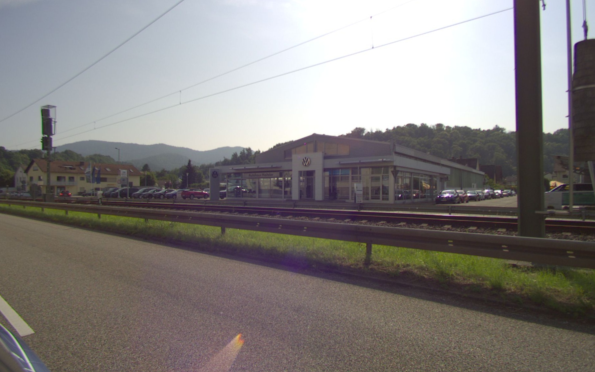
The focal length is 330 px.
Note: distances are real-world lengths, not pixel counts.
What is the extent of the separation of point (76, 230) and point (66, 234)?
1247 millimetres

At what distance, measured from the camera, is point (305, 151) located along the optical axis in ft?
124

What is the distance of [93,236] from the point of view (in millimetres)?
10029

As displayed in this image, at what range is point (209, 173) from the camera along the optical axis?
128 feet

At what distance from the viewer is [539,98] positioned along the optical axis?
6.30 metres

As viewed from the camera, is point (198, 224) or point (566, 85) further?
point (198, 224)

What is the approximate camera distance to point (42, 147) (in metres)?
24.4

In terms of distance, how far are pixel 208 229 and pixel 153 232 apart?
1.66 m

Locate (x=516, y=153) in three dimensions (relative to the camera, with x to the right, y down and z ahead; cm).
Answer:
(418, -61, 653)

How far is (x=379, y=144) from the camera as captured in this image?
29.8 meters

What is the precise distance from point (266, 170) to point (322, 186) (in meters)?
7.28

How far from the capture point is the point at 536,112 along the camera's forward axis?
20.7 feet

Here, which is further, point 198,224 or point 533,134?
point 198,224

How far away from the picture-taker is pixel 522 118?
6.44 meters

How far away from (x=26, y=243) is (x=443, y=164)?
145 feet

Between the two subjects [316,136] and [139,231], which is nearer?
[139,231]

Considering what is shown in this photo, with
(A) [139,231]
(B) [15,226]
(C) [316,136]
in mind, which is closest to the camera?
(A) [139,231]

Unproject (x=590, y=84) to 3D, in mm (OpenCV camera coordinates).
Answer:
(4706, -1593, 5541)

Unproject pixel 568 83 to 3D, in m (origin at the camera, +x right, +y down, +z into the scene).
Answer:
(4.85, -1.78, 6.15)

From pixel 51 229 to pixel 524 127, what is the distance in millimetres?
14827

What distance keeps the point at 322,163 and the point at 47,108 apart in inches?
889

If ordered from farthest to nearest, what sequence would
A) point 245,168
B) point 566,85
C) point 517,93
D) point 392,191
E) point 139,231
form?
point 245,168 → point 392,191 → point 139,231 → point 517,93 → point 566,85

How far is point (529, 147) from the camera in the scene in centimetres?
638
